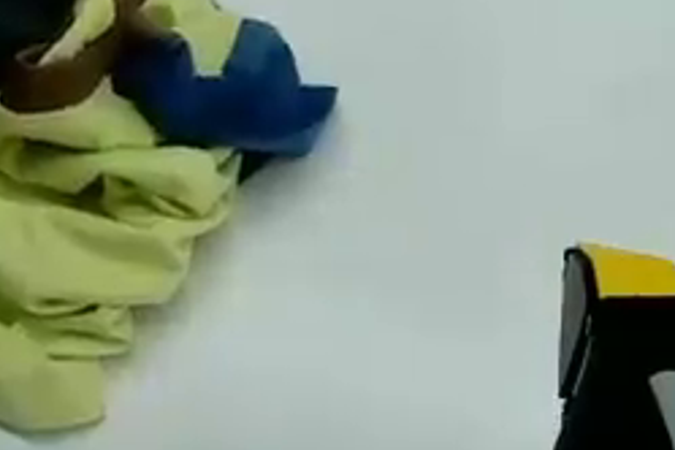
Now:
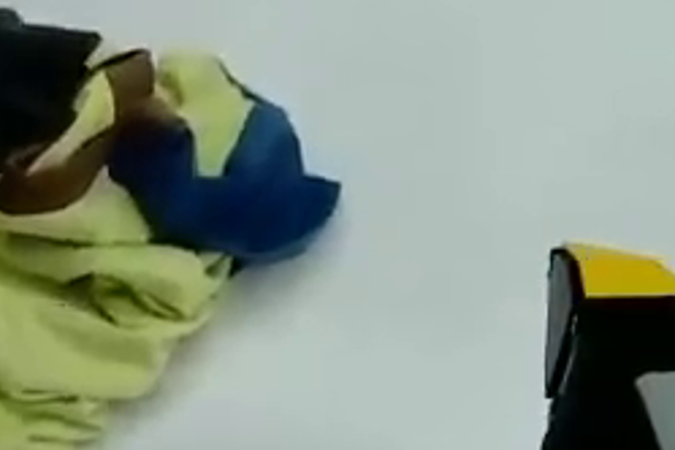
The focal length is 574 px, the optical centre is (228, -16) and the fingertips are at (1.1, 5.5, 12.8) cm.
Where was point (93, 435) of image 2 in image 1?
[118, 348]
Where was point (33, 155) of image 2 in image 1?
[41, 52]
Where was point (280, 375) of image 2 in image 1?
[303, 271]
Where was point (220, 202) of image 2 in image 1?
[222, 100]
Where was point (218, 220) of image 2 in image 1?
[222, 116]
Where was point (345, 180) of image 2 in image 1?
[340, 89]
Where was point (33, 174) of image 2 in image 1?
[43, 68]
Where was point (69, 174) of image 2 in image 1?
[75, 71]
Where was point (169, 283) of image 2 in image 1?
[180, 182]
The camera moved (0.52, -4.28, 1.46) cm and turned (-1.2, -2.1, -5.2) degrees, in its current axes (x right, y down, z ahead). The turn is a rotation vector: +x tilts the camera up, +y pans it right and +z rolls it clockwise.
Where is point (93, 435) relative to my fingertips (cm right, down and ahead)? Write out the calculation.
Match in image 1: (118, 348)
Lens distortion: too large to triangulate
Depth by eye ~ 15.3 cm
Right of the camera ~ -4.8 cm
Down from the camera ~ 16.0 cm
Offset = (right, down, depth) - fingertips = (-4.8, 16.0, 15.3) - (1.1, 5.5, 12.8) = (-5.9, 10.5, 2.5) cm
Is that point where the fingertips would close? no
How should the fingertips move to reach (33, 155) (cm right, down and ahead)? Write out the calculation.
Match in image 1: (41, 52)
Lens distortion: too large to triangulate
Depth by eye ~ 17.6 cm
Right of the camera ~ -6.4 cm
Down from the camera ~ 5.7 cm
Offset = (right, down, depth) - fingertips = (-6.4, 5.7, 17.6) - (1.1, 5.5, 12.8) = (-7.5, 0.2, 4.8) cm
Is that point where the fingertips would close? no
